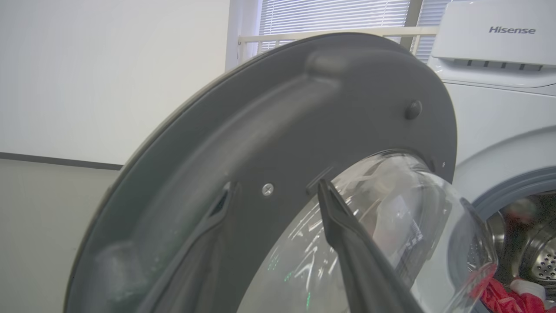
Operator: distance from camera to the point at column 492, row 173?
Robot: I'd say 0.313 m.
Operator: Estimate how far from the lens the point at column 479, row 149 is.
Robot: The point at column 479, row 149 sits about 0.312 m away.
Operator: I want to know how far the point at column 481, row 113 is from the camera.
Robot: Around 0.302 m.
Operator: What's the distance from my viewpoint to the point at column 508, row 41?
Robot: 0.273 m, roughly.
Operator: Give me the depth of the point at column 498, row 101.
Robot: Roughly 0.288 m from the viewpoint.
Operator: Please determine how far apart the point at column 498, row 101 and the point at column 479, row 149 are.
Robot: Best guess: 0.073 m.
